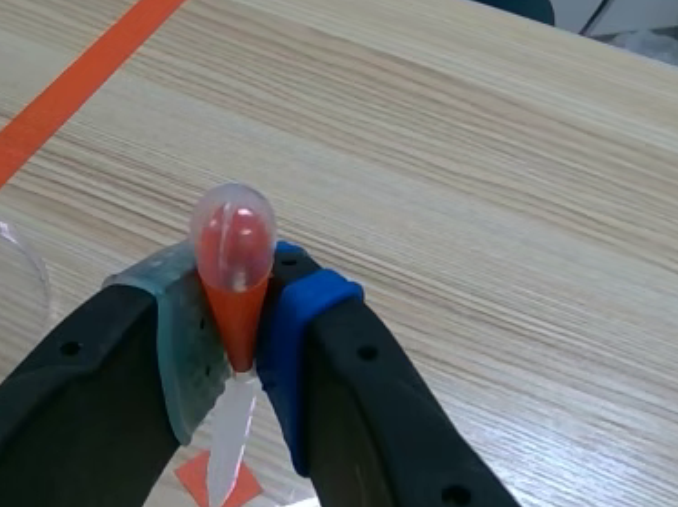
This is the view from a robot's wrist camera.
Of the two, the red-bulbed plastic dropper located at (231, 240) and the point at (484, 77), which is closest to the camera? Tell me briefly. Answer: It's the red-bulbed plastic dropper located at (231, 240).
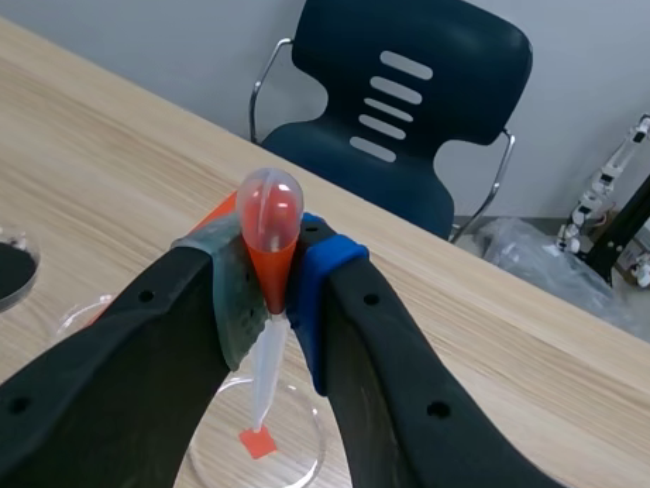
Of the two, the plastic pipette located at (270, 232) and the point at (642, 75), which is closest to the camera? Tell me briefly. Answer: It's the plastic pipette located at (270, 232).
